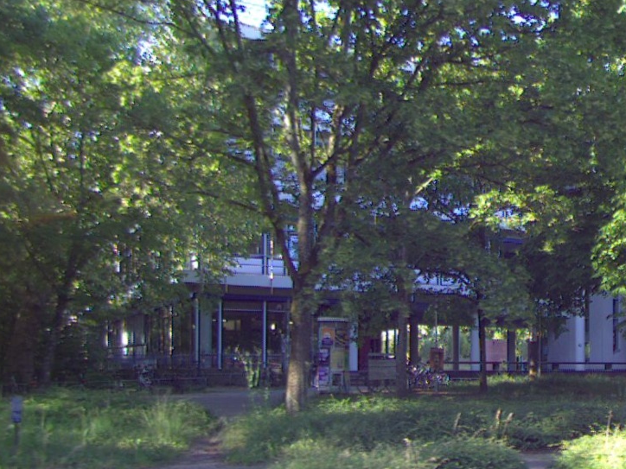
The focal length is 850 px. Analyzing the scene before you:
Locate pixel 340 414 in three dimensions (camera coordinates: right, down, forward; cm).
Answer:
(46, 291, 1428)

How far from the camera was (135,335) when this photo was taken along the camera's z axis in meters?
61.3

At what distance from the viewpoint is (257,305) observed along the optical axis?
53.8 metres

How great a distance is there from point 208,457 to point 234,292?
110 ft

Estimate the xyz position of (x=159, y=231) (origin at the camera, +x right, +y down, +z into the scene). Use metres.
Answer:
(-4.81, -0.04, 29.01)

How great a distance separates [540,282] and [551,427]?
15391 millimetres

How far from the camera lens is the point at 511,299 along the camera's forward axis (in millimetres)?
13995

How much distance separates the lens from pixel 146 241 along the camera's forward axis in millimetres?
28149

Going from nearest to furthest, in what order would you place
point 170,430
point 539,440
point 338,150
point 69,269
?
point 539,440
point 170,430
point 338,150
point 69,269

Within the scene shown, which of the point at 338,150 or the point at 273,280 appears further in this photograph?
the point at 273,280

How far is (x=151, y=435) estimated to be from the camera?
14.4 meters

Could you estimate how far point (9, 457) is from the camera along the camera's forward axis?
1247 cm

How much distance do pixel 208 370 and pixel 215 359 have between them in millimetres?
5284

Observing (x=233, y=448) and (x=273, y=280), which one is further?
(x=273, y=280)

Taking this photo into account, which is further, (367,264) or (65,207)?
(65,207)

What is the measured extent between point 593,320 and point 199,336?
2825 cm

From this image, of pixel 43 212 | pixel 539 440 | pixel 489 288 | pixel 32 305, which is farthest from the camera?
pixel 32 305

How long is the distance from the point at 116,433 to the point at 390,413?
14.9 feet

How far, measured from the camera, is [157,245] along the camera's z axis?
31.9 m

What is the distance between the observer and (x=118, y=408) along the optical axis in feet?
55.3

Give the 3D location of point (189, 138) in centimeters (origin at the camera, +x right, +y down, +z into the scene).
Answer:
(-189, -143, 1448)

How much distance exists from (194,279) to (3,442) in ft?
104

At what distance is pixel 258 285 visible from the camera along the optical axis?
4728 cm
